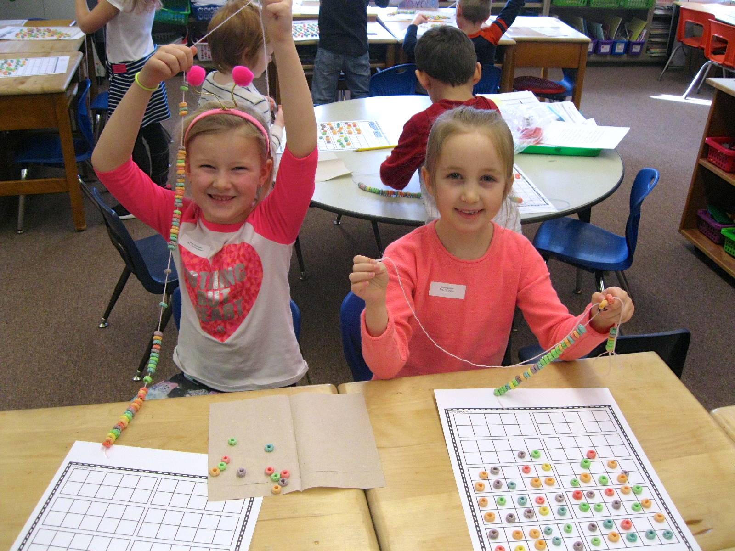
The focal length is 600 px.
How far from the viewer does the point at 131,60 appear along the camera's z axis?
2.96 metres

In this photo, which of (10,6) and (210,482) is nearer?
(210,482)

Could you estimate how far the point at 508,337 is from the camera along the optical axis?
137cm

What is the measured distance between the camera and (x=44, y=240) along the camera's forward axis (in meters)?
3.13

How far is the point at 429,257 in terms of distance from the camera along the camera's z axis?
4.22ft

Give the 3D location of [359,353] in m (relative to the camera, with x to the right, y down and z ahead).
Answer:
(-0.02, 0.18, 1.40)

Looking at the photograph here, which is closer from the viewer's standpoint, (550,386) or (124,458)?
(124,458)

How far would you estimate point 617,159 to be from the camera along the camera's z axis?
85.0 inches

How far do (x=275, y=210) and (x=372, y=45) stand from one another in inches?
132

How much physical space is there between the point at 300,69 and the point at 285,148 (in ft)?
0.60

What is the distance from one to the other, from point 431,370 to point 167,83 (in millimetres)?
4620

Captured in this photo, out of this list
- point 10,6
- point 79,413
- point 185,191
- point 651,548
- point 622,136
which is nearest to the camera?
point 651,548

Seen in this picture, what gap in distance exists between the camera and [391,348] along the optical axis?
1.05m

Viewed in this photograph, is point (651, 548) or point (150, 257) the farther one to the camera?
point (150, 257)

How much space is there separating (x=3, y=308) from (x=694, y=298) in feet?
10.2

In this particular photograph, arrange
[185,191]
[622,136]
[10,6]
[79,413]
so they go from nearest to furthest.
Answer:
[79,413] → [185,191] → [622,136] → [10,6]

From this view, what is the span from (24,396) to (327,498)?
173cm

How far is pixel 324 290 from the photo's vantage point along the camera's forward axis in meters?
2.76

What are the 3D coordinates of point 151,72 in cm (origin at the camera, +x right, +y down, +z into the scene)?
(-39, -36, 107)

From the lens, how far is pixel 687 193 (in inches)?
139

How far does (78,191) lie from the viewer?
3135 millimetres

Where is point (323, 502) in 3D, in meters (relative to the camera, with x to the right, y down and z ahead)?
(-0.06, 0.32, 0.84)

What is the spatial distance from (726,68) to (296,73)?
481 centimetres
